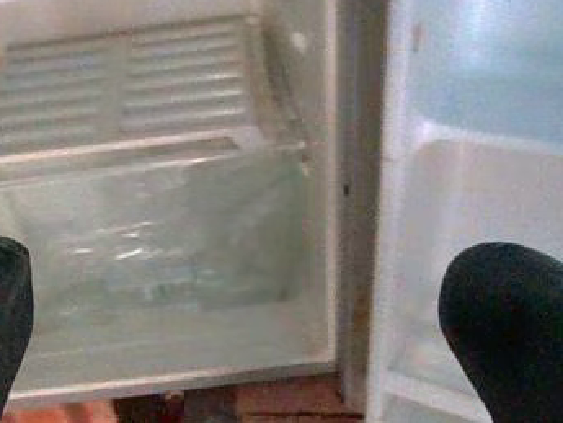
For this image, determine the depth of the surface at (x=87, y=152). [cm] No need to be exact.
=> 58 cm
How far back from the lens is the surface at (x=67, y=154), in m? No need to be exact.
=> 0.58 m
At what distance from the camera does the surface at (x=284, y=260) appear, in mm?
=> 718 mm
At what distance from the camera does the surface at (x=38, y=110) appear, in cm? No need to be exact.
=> 64 cm
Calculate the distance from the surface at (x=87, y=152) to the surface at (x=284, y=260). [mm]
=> 246 mm
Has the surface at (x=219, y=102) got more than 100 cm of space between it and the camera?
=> No
